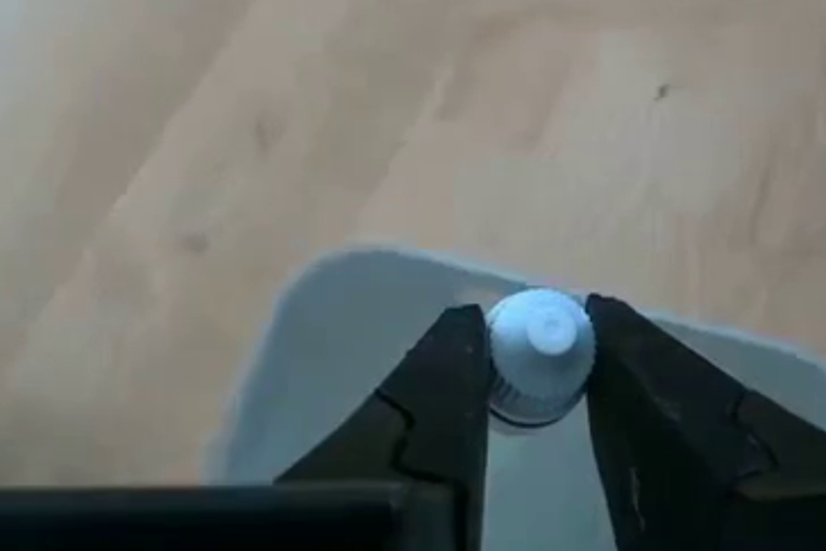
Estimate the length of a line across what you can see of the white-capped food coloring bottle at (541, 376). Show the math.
Actual span ~ 1.9 cm
Edges: (539, 288), (543, 427)
Apparent span = sqrt((543 - 539)**2 + (427 - 288)**2) = 139 px
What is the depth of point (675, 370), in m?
0.08
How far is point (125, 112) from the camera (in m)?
0.30
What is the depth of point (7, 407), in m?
0.26
